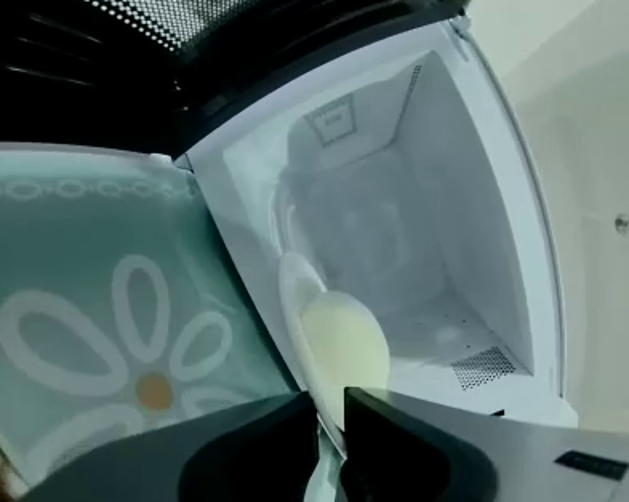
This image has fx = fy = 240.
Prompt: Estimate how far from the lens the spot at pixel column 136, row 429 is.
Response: about 3.2 in

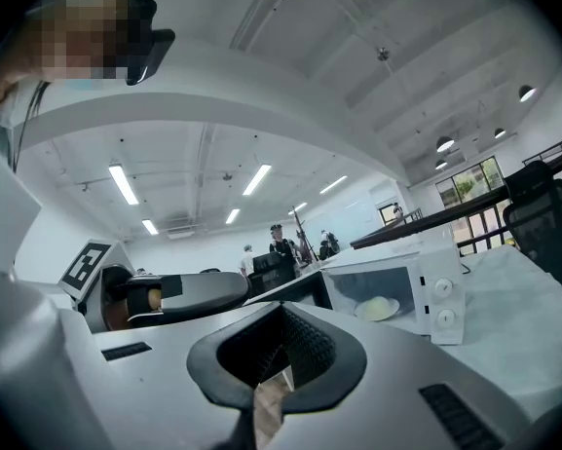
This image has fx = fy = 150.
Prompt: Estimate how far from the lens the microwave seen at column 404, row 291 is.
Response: about 17.4 in

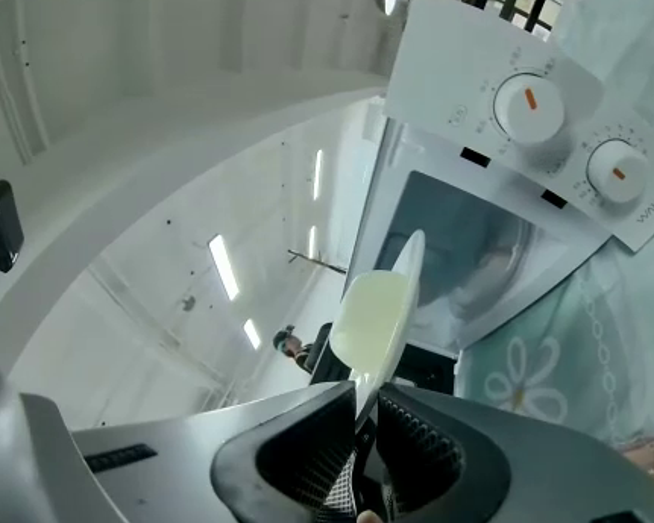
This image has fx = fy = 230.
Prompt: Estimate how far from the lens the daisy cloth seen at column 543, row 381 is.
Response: about 6.3 in

